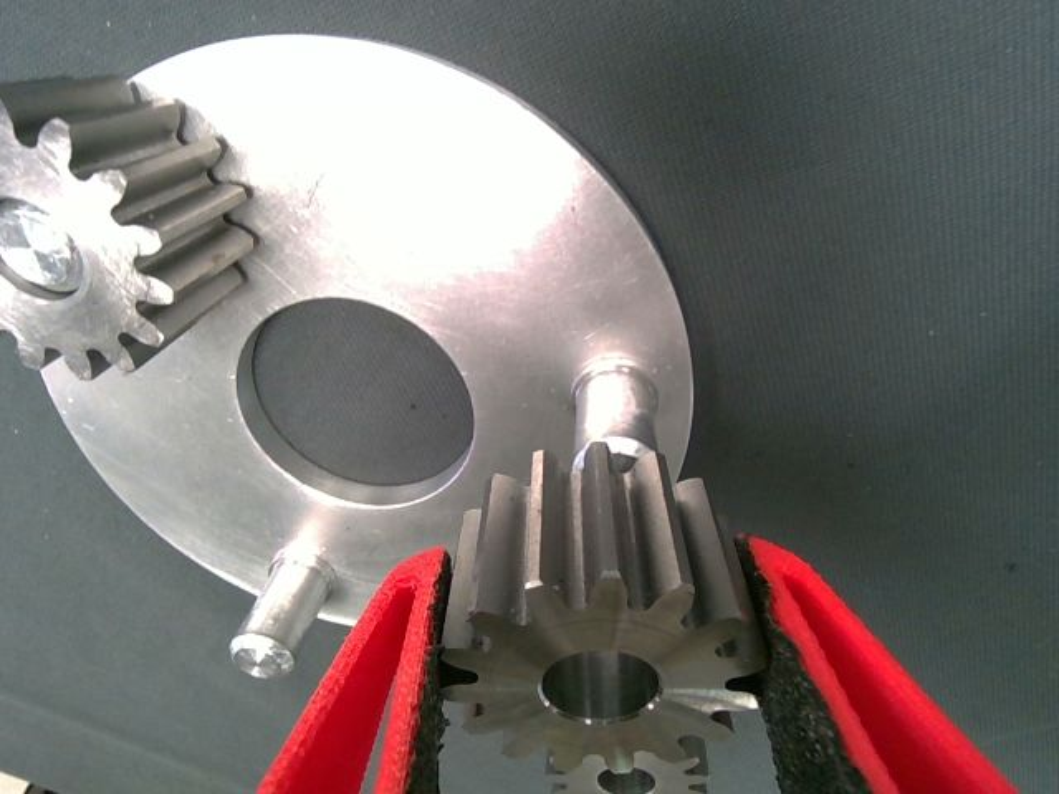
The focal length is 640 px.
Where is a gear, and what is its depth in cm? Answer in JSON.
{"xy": [119, 247], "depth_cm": 8.9}
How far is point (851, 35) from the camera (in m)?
0.10
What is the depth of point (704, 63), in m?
0.10
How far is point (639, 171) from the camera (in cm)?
11.1
